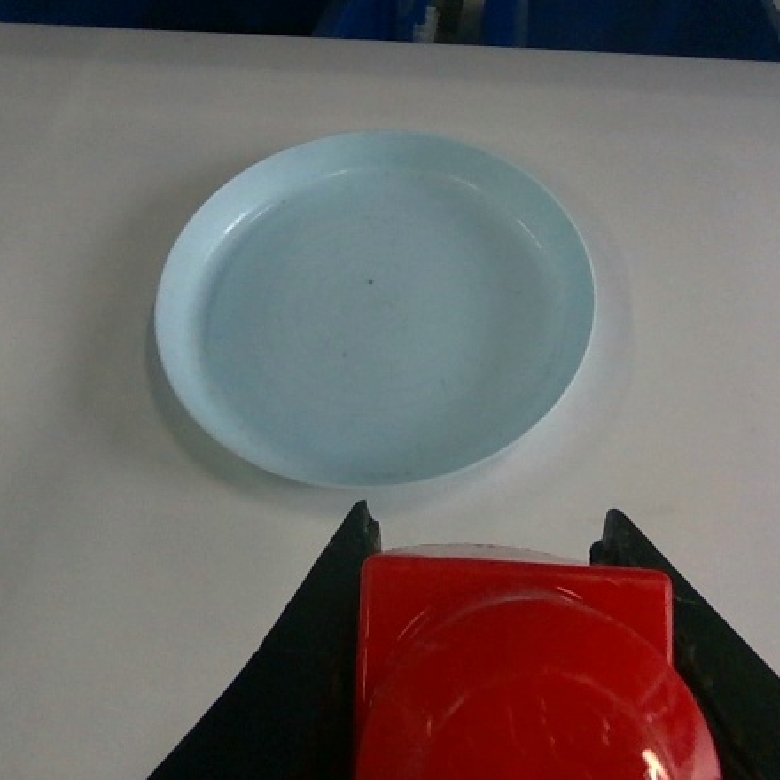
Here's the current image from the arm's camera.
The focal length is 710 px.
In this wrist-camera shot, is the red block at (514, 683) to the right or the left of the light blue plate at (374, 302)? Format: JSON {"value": "right"}
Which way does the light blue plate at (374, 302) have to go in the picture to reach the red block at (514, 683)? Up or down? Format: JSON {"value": "down"}
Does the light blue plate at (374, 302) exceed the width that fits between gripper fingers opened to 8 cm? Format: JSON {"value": true}
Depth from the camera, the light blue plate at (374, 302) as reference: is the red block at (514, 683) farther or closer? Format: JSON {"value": "closer"}
